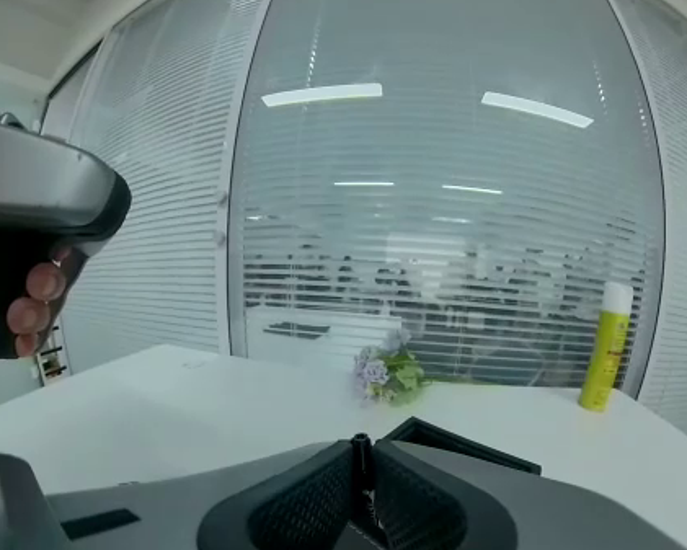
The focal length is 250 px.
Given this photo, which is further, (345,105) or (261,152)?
(261,152)

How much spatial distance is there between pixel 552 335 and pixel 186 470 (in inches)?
25.98

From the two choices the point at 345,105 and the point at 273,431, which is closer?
the point at 273,431

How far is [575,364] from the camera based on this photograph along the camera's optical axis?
0.379m

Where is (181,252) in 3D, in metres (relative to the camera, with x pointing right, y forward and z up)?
(-0.424, 0.607, 0.070)

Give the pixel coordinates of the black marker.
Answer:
(359, 462)

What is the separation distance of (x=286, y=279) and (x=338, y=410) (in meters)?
0.297

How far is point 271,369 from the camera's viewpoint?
500 mm

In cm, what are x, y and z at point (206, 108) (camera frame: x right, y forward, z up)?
(-37.9, 59.5, 46.3)

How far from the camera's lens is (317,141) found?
0.519m

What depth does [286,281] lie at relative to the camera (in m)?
0.539

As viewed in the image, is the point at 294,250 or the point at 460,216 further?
the point at 294,250

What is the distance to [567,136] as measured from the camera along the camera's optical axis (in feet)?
1.270

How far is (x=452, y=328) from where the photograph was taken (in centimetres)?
45.4

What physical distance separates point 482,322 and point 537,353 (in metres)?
0.149

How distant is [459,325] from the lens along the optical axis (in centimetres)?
45.1

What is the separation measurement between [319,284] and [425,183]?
0.297 meters

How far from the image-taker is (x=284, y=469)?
0.223 ft
